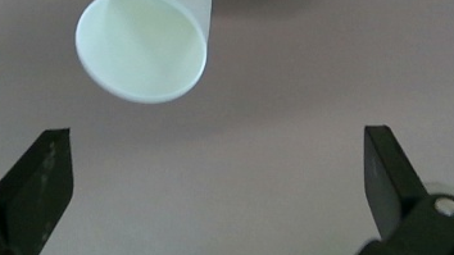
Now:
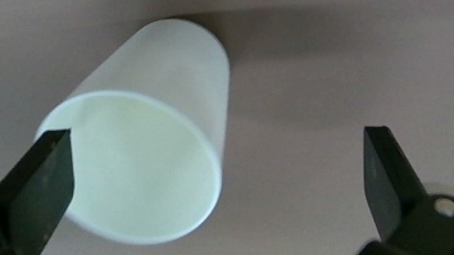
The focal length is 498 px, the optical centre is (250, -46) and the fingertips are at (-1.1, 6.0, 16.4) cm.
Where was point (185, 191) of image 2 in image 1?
[185, 64]
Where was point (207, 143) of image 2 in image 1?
[193, 19]
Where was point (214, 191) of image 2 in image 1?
[203, 54]
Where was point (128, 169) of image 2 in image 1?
[143, 57]
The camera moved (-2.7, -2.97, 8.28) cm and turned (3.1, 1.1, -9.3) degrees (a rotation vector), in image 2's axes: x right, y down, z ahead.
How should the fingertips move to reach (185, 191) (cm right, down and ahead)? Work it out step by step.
Same point in image 1: (185, 64)
Lens distortion: small
Corrected for the turn = (185, 64) rotated by (-3.1, -1.1, 9.3) degrees = (155, 80)
Shift in y = 80 - 191 = -111 px
Pixels from centre = 80 - (-46) = 126 px
Depth = (focal length * move down - pixels from centre * move ahead) / shift = (498 * (-2.97) - 126 * 8.28) / (-111) = (-1479.06 - 1043.28) / (-111) = -2522.34 / (-111) = 22.7 cm
Right of the camera = (x - centre x) * depth / focal length = (185 - 250) * 22.7 / 498 = -3.0 cm
Down from the camera = (y - centre y) * depth / focal length = (191 - (-46)) * 22.7 / 498 = 10.8 cm
From the fingertips = (right, down, depth) - fingertips = (-3.0, 10.8, 22.7) - (-1.1, 6.0, 16.4) = (-1.9, 4.8, 6.3) cm
Between the fingers? no
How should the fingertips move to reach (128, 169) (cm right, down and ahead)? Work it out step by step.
Same point in image 1: (143, 57)
Lens distortion: small
Corrected for the turn = (143, 57) rotated by (-3.1, -1.1, 9.3) degrees = (114, 66)
Shift in y = 66 - 169 = -103 px
Pixels from centre = 66 - (-46) = 112 px
Depth = (focal length * move down - pixels from centre * move ahead) / shift = (498 * (-2.97) - 112 * 8.28) / (-103) = (-1479.06 - 927.36) / (-103) = -2406.42 / (-103) = 23.4 cm
Right of the camera = (x - centre x) * depth / focal length = (128 - 250) * 23.4 / 498 = -5.7 cm
Down from the camera = (y - centre y) * depth / focal length = (169 - (-46)) * 23.4 / 498 = 10.1 cm
From the fingertips = (right, down, depth) - fingertips = (-5.7, 10.1, 23.4) - (-1.1, 6.0, 16.4) = (-4.6, 4.1, 7.0) cm
Between the fingers? no
